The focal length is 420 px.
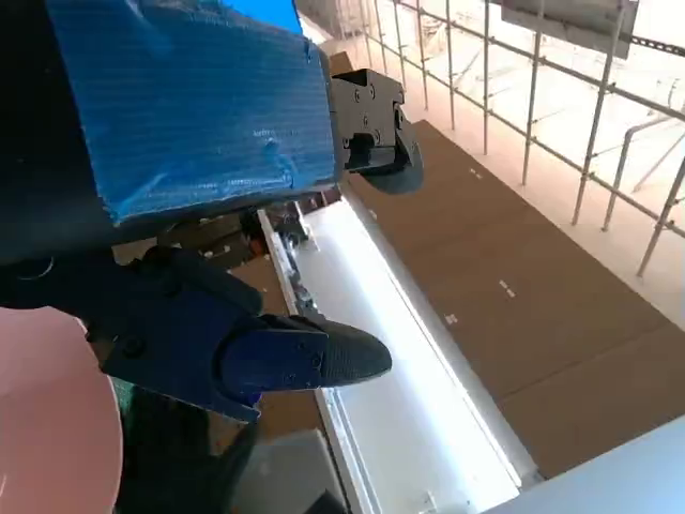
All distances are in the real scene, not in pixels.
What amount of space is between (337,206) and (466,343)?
5.530ft

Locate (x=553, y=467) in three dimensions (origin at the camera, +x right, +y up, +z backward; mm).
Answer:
(828, -808, -1617)

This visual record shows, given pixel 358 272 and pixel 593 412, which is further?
pixel 358 272

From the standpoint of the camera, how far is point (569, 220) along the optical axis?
278.8cm

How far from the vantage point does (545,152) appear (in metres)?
3.020

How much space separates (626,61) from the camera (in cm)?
226.9

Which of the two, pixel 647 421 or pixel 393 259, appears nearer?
pixel 647 421

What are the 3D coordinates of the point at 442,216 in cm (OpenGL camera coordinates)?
(65.7, 27.8, -272.4)

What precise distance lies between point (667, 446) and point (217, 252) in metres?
2.518

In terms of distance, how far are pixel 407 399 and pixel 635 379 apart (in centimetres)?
102.5

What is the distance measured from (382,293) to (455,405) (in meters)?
0.834

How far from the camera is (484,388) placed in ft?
6.425

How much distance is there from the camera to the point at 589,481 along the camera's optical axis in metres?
0.845

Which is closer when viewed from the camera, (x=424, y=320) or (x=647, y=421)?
(x=647, y=421)

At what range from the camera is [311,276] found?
2.946 m

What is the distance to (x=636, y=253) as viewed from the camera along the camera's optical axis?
8.184ft

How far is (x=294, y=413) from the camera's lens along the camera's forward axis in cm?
192.2

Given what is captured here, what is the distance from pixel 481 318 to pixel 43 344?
2073mm

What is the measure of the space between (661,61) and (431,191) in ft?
4.559

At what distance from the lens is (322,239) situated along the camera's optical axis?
10.432 feet

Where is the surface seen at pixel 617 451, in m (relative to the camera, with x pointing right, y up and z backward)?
(0.577, -0.401, -0.869)
